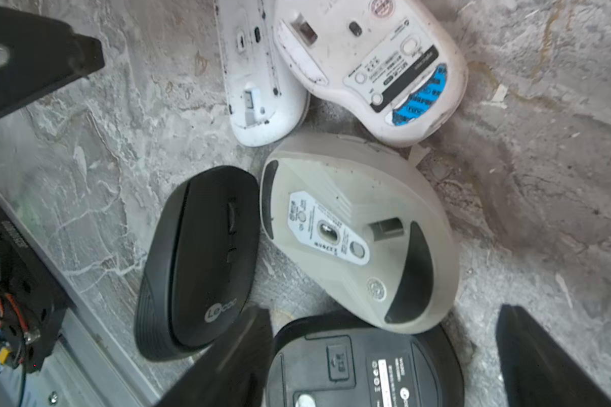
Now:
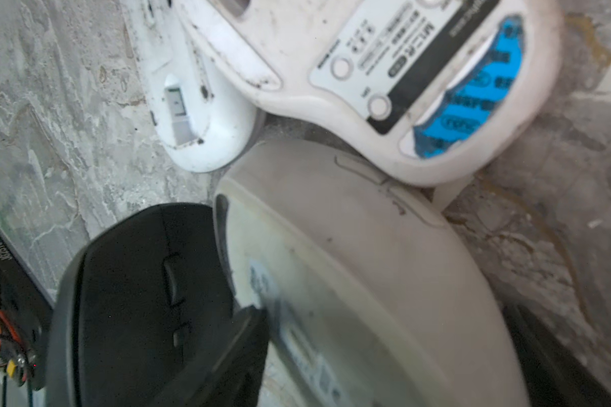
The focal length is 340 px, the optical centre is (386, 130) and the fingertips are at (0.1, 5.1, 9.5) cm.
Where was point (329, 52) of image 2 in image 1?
[355, 69]
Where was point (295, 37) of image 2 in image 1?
[338, 60]
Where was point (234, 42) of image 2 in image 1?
[305, 57]
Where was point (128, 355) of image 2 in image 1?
[202, 259]
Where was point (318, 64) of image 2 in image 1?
[349, 74]
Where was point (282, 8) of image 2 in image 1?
[334, 45]
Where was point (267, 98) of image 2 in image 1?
[319, 88]
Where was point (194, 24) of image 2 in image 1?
[284, 45]
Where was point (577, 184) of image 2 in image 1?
[483, 149]
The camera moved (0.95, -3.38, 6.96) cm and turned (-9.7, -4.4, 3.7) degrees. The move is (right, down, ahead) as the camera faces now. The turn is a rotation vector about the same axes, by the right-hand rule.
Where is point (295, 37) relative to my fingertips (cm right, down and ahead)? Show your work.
Same point in image 1: (338, 60)
Lens distortion: small
With the camera's turn undone = (338, 60) rotated by (9.7, 4.4, -3.7) degrees = (356, 1)
Disparity in x = 356 - 295 = 61 px
Pixels from centre = 356 - 386 = -30 px
Depth = (focal length · move right - pixels from centre · move ahead) / disparity = (340 · 0.95 - (-30) · 6.96) / 61 = (323 - (-208.8)) / 61 = 531.8 / 61 = 8.7 cm
Right of the camera ≈ -2.3 cm
Down from the camera ≈ -2.2 cm
Offset = (right, down, depth) - fingertips = (-2.3, -2.2, 8.7) - (0.1, 5.1, 9.5) = (-2.4, -7.3, -0.8) cm
Between the fingers? no
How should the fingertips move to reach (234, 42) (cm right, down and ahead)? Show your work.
Same point in image 1: (305, 57)
Lens distortion: small
With the camera's turn undone = (305, 57) rotated by (9.7, 4.4, -3.7) degrees = (322, 1)
Disparity in x = 322 - 234 = 88 px
Pixels from centre = 322 - 386 = -64 px
Depth = (focal length · move right - pixels from centre · move ahead) / disparity = (340 · 0.95 - (-64) · 6.96) / 88 = (323 - (-445.44)) / 88 = 768.44 / 88 = 8.7 cm
Right of the camera ≈ -3.9 cm
Down from the camera ≈ -2.1 cm
Offset = (right, down, depth) - fingertips = (-3.9, -2.1, 8.7) - (0.1, 5.1, 9.5) = (-4.0, -7.2, -0.8) cm
Between the fingers? no
